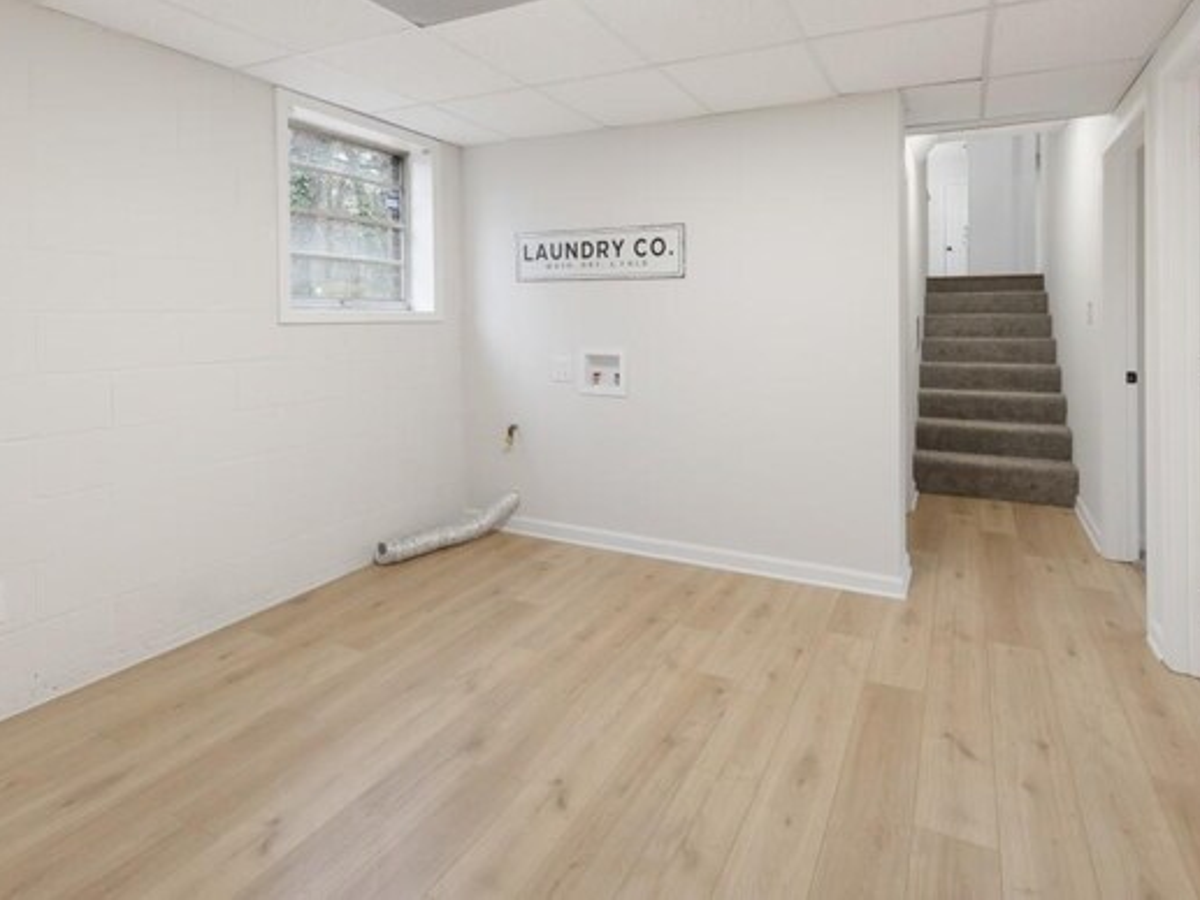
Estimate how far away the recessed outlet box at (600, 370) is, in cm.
379.7
